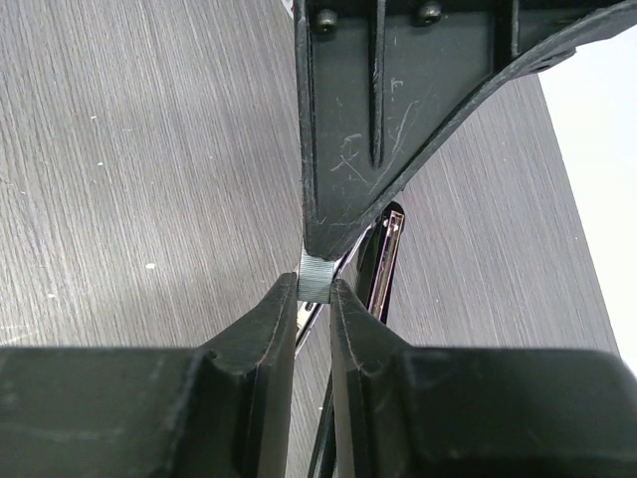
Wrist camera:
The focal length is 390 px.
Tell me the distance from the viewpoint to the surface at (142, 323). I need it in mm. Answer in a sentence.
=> Its depth is about 269 mm.
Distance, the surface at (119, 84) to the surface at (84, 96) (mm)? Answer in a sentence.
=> It's about 26 mm.
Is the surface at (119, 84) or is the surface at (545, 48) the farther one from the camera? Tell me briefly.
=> The surface at (119, 84).
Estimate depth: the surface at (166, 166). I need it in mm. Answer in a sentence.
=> The depth is 292 mm.
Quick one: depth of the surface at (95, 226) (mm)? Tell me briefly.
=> 266 mm, roughly.
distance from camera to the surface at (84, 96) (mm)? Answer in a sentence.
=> The surface at (84, 96) sits about 276 mm away.
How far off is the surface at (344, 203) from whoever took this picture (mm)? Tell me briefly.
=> Estimated at 125 mm.
